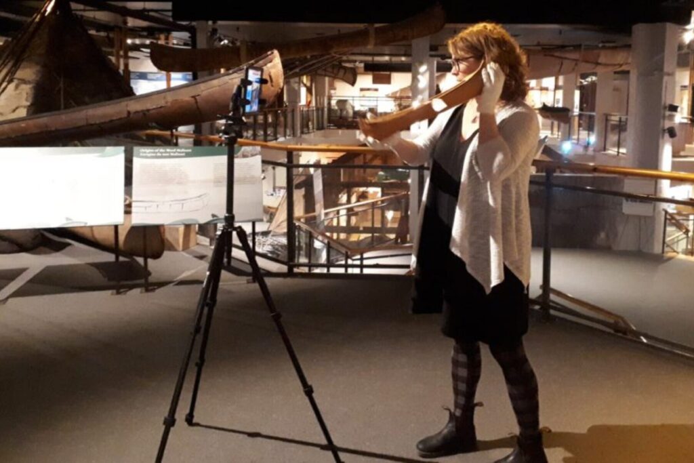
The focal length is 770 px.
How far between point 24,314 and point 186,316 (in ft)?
2.94

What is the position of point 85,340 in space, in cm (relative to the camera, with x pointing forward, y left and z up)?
(376, 129, -54)

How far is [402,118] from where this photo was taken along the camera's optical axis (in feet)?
6.97

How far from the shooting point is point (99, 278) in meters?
4.98

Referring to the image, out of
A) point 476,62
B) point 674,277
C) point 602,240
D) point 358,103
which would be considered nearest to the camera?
point 476,62

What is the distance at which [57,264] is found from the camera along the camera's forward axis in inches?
211

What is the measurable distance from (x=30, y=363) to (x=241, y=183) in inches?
64.8

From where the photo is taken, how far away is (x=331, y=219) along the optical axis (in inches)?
344

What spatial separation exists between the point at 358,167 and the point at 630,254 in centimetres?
414

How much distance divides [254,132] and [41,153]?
9.91 metres

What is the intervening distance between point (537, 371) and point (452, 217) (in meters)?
1.36

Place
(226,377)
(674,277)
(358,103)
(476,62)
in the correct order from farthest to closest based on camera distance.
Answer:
(358,103) → (674,277) → (226,377) → (476,62)

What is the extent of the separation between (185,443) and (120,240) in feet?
9.89

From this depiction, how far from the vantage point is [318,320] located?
408 cm

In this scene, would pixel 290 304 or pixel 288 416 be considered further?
pixel 290 304

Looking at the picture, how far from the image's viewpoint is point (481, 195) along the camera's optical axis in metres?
2.16

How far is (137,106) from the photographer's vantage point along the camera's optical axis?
16.4 ft

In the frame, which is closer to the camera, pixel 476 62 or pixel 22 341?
pixel 476 62

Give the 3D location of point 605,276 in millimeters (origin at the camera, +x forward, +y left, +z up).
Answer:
(6754, -2281, -401)

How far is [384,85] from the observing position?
30422 millimetres

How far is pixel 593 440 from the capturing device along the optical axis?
8.87 feet

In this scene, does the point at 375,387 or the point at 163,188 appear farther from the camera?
the point at 163,188

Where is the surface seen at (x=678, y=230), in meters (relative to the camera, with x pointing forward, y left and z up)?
(12.73, -5.50, 0.01)
